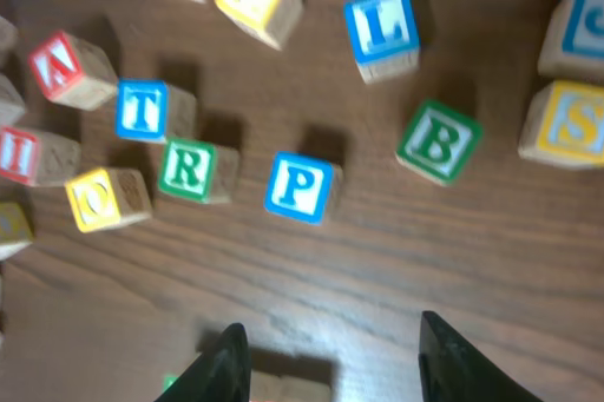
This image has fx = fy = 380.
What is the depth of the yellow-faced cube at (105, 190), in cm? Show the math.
Physical size ≈ 3.5 cm
Edge pixels: (99, 168), (117, 227)
Size in the image = √((117 - 99)² + (227 - 168)²) = 62 px
Distance = focal length × physical size / size in the image = 380 × 3.5 / 62 = 21.5 cm
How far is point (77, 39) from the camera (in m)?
0.222
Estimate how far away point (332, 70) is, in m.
0.213
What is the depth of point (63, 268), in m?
0.260
